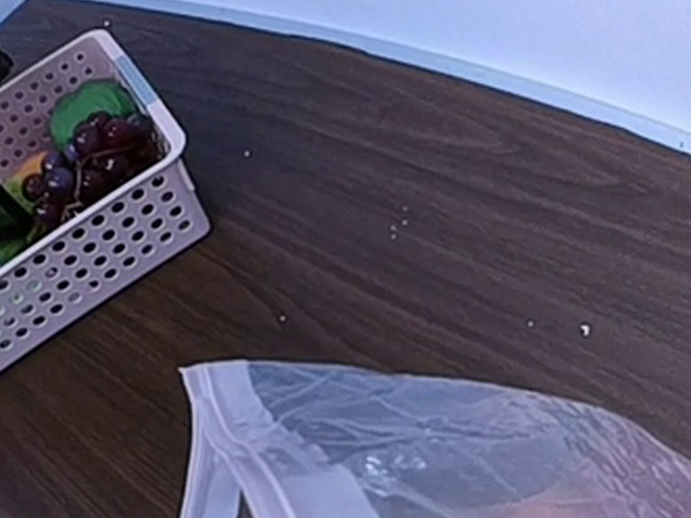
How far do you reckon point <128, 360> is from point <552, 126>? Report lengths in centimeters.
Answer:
Just about 33.0 centimeters.
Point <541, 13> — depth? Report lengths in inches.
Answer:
Looks like 18.7 inches.
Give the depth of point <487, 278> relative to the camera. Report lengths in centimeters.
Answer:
It's roughly 41.9 centimeters from the lens.
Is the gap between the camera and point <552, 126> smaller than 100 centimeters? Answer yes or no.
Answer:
Yes
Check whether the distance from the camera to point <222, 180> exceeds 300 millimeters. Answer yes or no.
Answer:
Yes
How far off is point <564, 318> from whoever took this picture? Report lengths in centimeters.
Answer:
Somewhere near 39.3 centimeters.
